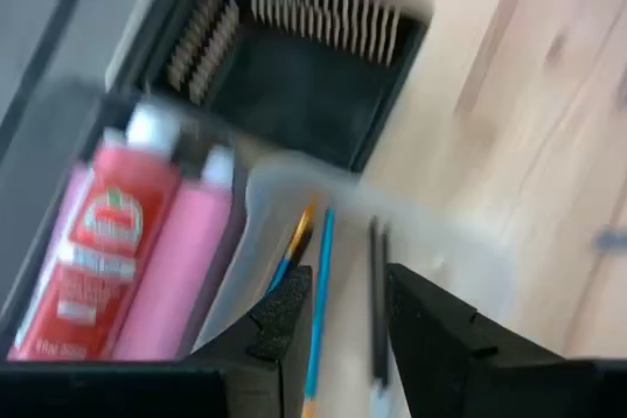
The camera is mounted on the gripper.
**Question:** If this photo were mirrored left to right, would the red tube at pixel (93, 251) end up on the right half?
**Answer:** Yes

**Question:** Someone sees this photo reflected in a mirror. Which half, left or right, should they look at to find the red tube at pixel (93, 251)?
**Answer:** Right

